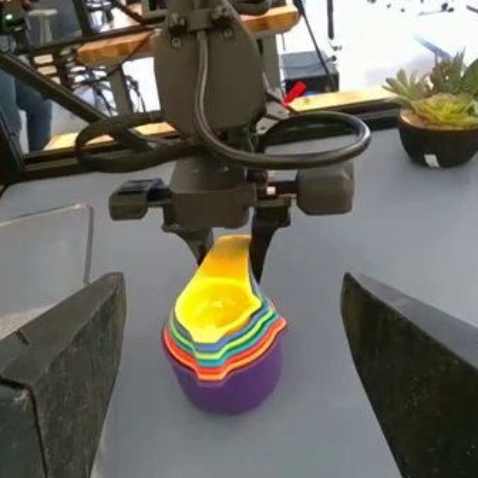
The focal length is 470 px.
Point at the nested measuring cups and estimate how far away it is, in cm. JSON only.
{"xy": [225, 339], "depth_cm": 29.6}
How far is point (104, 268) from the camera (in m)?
0.51
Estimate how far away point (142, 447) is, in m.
0.32
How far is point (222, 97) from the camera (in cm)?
25.1
